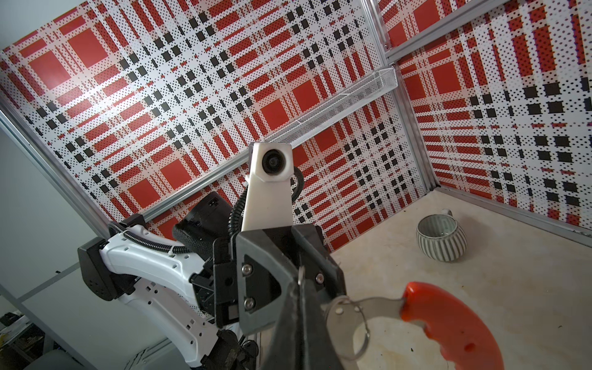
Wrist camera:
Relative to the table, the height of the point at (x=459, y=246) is 0.040 meters.
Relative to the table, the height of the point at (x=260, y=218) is 0.393 meters.
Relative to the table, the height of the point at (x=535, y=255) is 0.000 meters.
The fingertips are 0.384 meters off the table.
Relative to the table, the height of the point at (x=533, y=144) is 0.157 meters.
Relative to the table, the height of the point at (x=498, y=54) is 0.353 meters.
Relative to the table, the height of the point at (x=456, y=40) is 0.409 meters.
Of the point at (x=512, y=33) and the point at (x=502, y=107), the point at (x=512, y=33) is higher.
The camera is 0.452 meters above the table.
